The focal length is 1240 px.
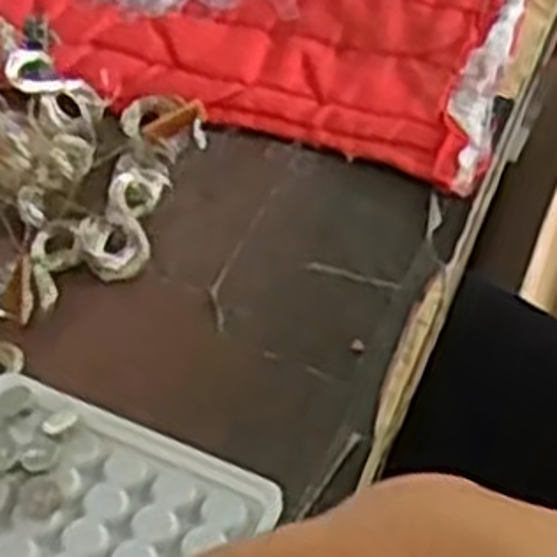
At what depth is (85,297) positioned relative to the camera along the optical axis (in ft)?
1.336

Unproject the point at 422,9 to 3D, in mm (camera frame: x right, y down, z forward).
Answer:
(53, -99, 460)

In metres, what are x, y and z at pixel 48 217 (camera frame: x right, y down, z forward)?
(-0.076, -0.020, 0.419)

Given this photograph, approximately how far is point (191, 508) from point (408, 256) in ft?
0.374

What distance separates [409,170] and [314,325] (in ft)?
0.219

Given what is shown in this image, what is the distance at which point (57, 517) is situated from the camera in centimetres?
35.4

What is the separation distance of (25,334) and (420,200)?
137 mm

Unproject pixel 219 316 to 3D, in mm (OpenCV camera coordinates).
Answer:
(-19, 12, 401)

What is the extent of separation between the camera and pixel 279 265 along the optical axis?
409 millimetres

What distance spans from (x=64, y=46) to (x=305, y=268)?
0.124m

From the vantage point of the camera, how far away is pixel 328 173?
426 mm

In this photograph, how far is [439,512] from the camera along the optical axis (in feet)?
0.666

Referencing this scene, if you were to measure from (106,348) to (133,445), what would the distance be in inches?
1.72

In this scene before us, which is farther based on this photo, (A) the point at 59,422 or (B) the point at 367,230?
(B) the point at 367,230

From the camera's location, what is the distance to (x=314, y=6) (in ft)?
1.522

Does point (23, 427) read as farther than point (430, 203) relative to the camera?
No

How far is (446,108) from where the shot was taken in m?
0.430

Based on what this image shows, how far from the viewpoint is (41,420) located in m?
0.368

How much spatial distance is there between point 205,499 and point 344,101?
0.506ft

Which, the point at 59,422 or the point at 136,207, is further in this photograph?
the point at 136,207

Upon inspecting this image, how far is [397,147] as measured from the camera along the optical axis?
1.391 ft
